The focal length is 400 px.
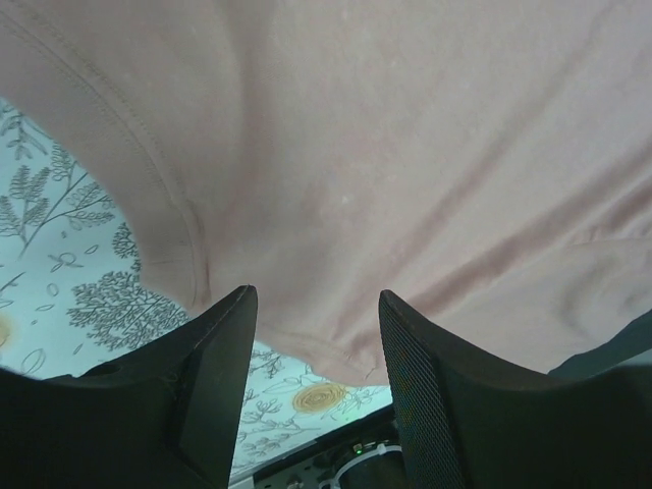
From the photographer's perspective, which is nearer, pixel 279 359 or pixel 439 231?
pixel 439 231

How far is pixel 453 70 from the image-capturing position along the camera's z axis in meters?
0.156

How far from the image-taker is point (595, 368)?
0.376 meters

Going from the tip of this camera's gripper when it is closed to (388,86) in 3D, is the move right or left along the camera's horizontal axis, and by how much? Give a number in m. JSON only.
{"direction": "right", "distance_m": 0.029}

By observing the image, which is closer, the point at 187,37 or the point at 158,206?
the point at 187,37

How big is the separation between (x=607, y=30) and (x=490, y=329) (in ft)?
0.631

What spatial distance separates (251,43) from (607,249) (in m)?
0.255

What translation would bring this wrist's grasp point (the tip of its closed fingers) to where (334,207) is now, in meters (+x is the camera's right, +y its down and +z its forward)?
(0.009, -0.037, 0.034)

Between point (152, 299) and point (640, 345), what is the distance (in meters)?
0.427

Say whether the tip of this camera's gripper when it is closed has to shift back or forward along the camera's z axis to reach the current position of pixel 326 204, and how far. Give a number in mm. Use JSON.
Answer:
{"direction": "forward", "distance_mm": 32}

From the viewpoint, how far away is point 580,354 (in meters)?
0.345

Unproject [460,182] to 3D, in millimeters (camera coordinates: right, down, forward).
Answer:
(69, -32, 193)

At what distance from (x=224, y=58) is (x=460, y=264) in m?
0.167

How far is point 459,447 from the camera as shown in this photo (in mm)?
63

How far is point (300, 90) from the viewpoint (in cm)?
14.6

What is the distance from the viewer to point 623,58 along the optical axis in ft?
0.561

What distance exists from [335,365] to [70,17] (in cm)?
22.4

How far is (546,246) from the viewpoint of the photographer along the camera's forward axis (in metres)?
0.240

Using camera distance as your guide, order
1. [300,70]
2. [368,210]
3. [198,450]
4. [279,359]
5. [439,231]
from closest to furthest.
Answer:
[198,450] → [300,70] → [368,210] → [439,231] → [279,359]

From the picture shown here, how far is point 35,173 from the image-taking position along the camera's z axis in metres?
0.142

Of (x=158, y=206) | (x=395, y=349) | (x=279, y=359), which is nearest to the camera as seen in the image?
(x=395, y=349)

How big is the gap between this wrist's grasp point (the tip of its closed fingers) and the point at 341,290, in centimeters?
7.3

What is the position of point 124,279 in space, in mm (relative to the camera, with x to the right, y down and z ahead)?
(-88, 14, 181)

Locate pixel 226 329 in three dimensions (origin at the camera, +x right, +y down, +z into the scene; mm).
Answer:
(-24, 22, 107)

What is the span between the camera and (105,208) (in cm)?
15.7

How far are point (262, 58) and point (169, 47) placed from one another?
0.030m

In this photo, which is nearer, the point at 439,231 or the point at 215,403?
the point at 215,403
